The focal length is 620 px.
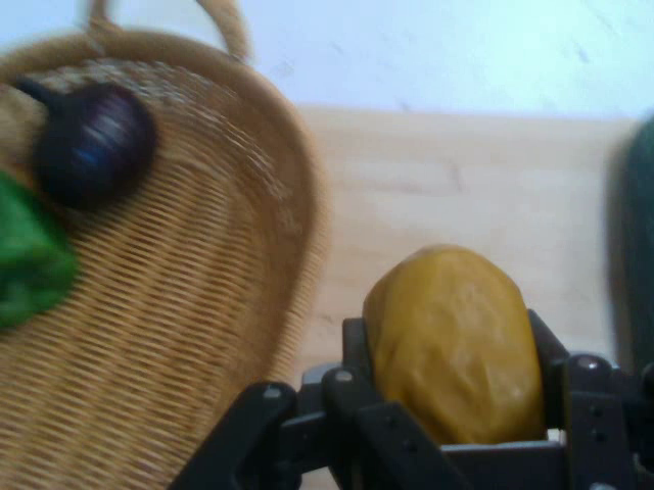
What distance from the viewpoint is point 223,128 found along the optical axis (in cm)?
40.7

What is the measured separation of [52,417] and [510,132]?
34.6 centimetres

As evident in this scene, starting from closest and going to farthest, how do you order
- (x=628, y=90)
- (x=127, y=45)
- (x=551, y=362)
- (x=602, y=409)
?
(x=602, y=409) < (x=551, y=362) < (x=127, y=45) < (x=628, y=90)

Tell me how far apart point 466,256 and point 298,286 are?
0.481 feet

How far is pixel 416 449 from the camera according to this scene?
102 millimetres

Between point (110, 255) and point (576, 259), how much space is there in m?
0.295

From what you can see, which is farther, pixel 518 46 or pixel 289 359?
pixel 518 46

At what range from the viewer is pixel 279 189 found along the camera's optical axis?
0.396 meters

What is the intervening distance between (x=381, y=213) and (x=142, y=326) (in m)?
0.167

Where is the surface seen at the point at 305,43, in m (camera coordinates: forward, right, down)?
(0.480, -0.018, -0.156)

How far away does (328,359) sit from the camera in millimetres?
366

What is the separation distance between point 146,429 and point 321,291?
12.8cm

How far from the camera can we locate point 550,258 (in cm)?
39.6

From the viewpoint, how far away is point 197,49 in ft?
1.245

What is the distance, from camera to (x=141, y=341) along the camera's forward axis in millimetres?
368

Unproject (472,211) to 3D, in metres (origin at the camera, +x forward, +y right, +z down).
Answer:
(0.412, 0.096, -0.022)

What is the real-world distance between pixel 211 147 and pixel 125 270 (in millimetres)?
98

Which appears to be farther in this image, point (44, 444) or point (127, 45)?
point (127, 45)

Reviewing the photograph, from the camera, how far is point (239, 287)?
0.383 meters

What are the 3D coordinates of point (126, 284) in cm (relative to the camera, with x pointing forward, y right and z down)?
(38.6, -12.5, 2.5)

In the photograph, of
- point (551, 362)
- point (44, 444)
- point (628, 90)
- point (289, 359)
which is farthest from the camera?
point (628, 90)

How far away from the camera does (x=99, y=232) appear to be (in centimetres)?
39.9
